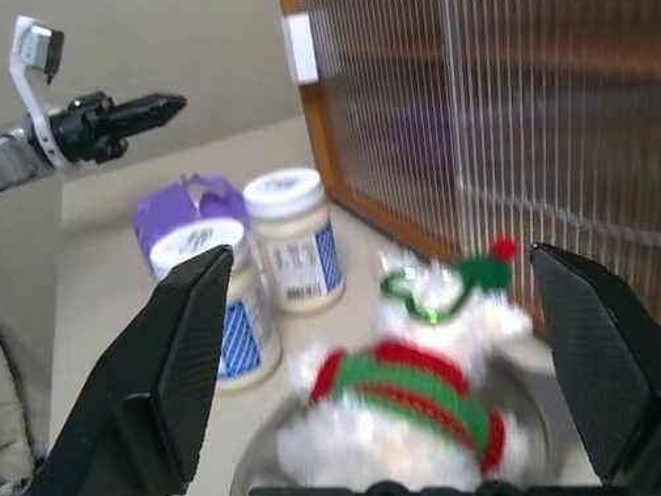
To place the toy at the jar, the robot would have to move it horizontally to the left in the image.
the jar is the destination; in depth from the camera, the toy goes farther
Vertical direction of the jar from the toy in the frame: up
